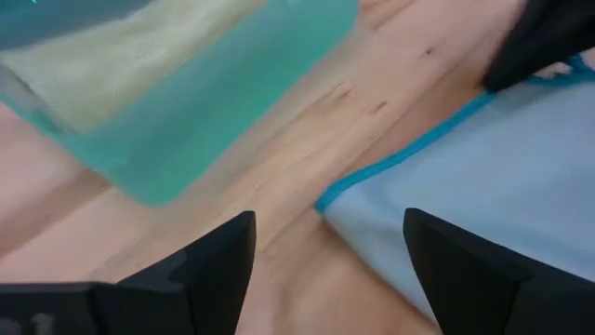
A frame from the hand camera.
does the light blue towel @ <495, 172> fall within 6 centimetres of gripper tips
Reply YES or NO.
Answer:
NO.
